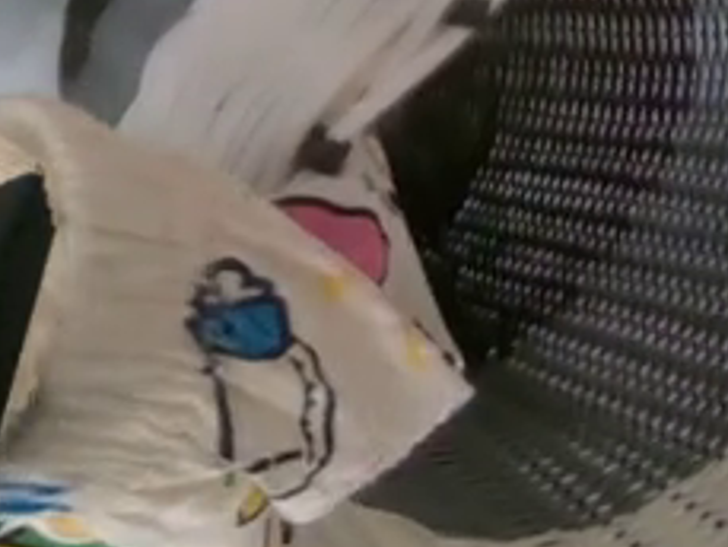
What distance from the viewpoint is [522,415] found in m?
0.53

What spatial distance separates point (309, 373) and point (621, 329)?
43.7 centimetres

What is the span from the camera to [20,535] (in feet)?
0.55

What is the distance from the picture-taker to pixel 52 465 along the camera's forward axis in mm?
151

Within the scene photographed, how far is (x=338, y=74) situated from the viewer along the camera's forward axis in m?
0.19

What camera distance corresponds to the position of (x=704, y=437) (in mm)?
485

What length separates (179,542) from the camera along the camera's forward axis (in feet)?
0.57

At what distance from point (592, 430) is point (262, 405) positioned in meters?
0.38

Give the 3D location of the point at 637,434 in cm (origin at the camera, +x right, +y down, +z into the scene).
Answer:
(13.2, 7.7, 50.2)

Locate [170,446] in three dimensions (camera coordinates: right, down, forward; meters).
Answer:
(-0.029, 0.026, 0.157)

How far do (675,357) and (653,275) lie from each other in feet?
0.24

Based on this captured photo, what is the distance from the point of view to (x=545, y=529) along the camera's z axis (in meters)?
0.43

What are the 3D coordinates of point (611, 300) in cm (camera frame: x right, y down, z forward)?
(14.3, 1.5, 60.1)

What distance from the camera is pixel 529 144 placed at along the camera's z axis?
713 millimetres

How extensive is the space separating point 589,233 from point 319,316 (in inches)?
19.94

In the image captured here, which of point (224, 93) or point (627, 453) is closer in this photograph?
point (224, 93)

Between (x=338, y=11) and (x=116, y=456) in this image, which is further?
(x=338, y=11)

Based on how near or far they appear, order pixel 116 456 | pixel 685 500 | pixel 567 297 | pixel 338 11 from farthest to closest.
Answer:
pixel 567 297 → pixel 685 500 → pixel 338 11 → pixel 116 456

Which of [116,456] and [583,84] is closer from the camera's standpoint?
[116,456]

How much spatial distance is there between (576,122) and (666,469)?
0.965ft

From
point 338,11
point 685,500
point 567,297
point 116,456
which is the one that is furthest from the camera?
point 567,297

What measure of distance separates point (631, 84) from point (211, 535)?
1.855 ft

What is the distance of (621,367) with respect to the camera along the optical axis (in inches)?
21.72
